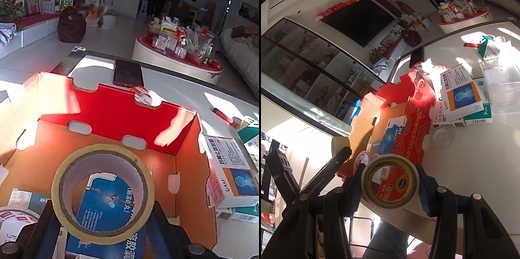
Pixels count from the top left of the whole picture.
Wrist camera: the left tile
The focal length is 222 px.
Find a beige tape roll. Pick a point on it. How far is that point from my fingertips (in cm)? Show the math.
Where the fingertips would meet: at (100, 205), depth ≈ 13.1 cm
Beige tape roll: at (65, 188), depth ≈ 10.1 cm
Ahead = object depth - fingertip depth = 10.1 - 13.1 = -3.0 cm
Right of the fingertips ≈ -1.6 cm
Down from the fingertips ≈ -1.6 cm
Straight-line distance = sqrt(ahead^2 + right^2 + down^2) = sqrt((-3.0)^2 + (-1.6)^2 + (-1.6)^2) = 3.8 cm
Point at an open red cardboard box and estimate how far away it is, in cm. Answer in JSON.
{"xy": [127, 115], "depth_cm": 31.6}
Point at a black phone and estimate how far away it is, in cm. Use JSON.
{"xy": [127, 72], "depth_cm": 55.2}
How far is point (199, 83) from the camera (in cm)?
62.5
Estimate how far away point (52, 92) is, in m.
0.31
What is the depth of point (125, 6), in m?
4.48
